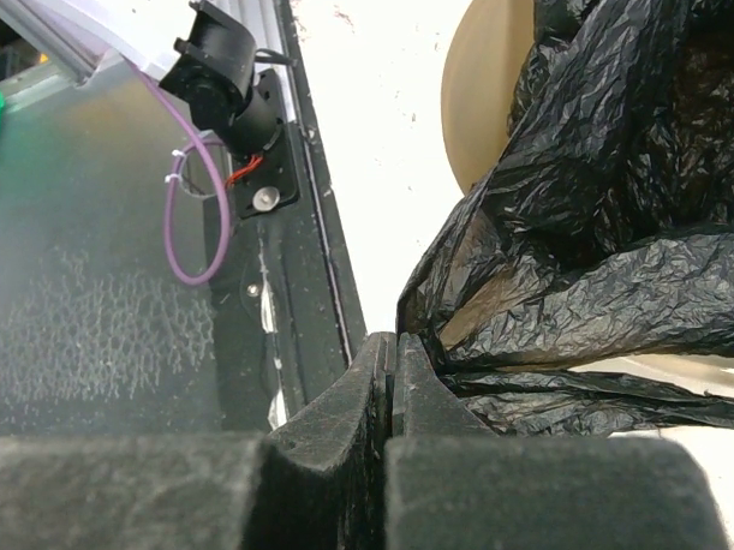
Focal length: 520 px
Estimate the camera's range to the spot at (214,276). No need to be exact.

Roughly 55 cm from the viewpoint.

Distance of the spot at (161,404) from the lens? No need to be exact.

It's roughly 51 cm from the lens.

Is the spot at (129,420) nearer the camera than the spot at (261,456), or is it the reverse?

I'd say the spot at (261,456).

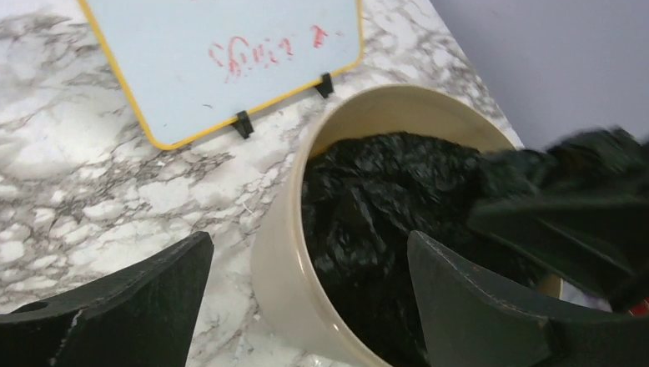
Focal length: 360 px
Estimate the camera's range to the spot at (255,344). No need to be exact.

Roughly 41 cm from the viewpoint.

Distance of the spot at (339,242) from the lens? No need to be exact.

It's roughly 26 cm from the lens.

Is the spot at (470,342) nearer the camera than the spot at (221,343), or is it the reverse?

I'd say the spot at (470,342).

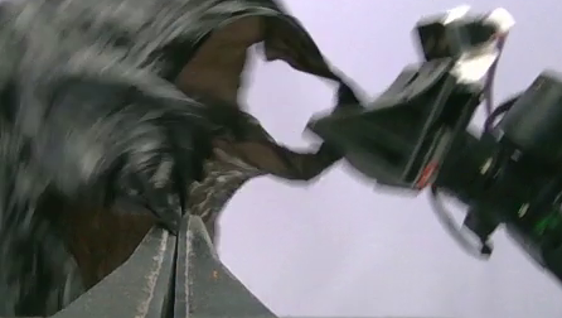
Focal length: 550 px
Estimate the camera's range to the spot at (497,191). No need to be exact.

Roughly 46 cm from the viewpoint.

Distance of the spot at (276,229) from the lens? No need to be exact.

It's roughly 95 cm from the lens.

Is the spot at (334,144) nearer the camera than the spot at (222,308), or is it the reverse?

I'd say the spot at (222,308).

